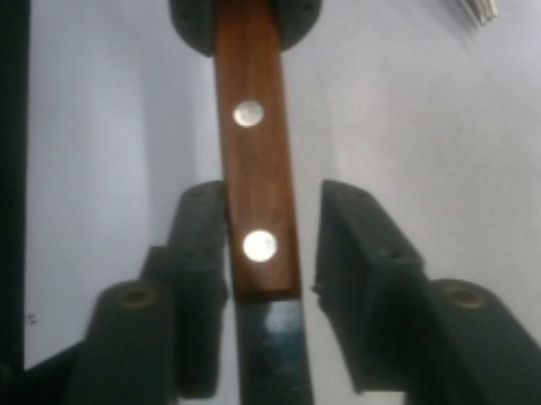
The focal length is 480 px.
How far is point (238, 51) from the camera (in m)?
0.101
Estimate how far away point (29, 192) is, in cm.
14.5
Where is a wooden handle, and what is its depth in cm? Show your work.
Location: (249, 64)
Edges: (221, 114), (284, 108)
Size in the image = √((284 - 221)² + (114 - 108)²) = 63 px
Real size ≈ 1.3 cm
Depth = focal length · real size / size in the image = 480 · 1.3 / 63 = 9.9 cm
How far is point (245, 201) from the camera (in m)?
0.081
